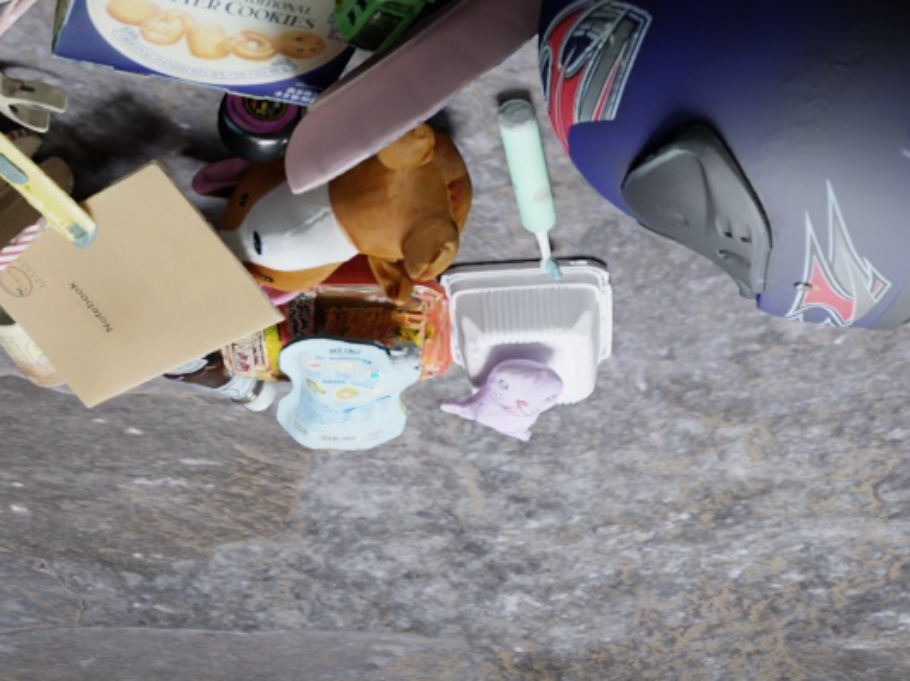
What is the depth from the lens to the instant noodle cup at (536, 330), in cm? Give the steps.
Edges: (451, 329), (612, 329)
True span across the view ≈ 13.4 cm
Span in the image = 612 − 451 = 161 px
Focal length ≈ 1580 px
Depth = focal length × true span / span in the image = 1580 × 13.4 / 161 = 131.5 cm
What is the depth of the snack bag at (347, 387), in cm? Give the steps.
Edges: (279, 366), (420, 366)
True span across the view ≈ 11.1 cm
Span in the image = 420 − 279 = 141 px
Depth = focal length × true span / span in the image = 1580 × 11.1 / 141 = 124.4 cm
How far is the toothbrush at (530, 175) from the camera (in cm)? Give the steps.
Edges: (511, 96), (554, 280)
True span across the view ≈ 13.8 cm
Span in the image = √((554 − 511)² + (280 − 96)²) = 189 px
Depth = focal length × true span / span in the image = 1580 × 13.8 / 189 = 115.4 cm
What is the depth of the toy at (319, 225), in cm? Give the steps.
Edges: (223, 236), (472, 192)
True span across the view ≈ 17.7 cm
Span in the image = √((472 − 223)² + (236 − 192)²) = 253 px
Depth = focal length × true span / span in the image = 1580 × 17.7 / 253 = 110.5 cm
